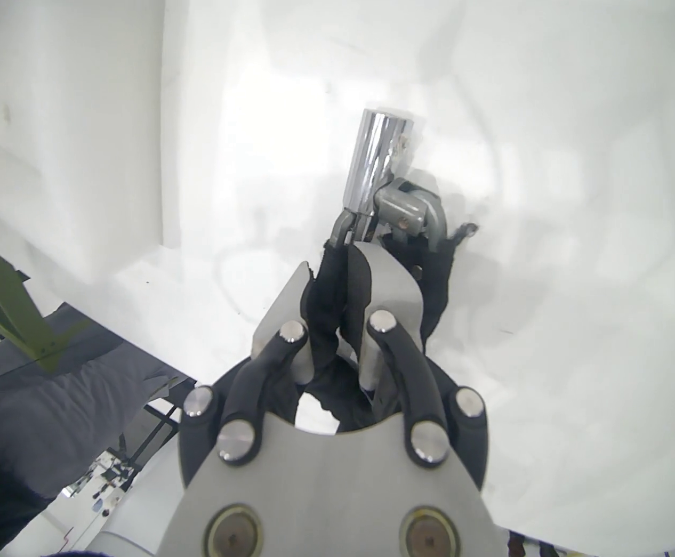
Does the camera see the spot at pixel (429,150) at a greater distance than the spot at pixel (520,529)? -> no
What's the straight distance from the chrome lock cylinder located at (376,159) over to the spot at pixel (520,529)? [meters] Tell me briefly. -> Approximately 0.367 m.
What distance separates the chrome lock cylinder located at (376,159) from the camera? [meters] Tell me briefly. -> The depth is 0.090 m.
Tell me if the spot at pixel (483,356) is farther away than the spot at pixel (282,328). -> yes
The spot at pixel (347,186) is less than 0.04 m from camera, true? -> no
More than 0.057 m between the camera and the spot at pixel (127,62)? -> yes
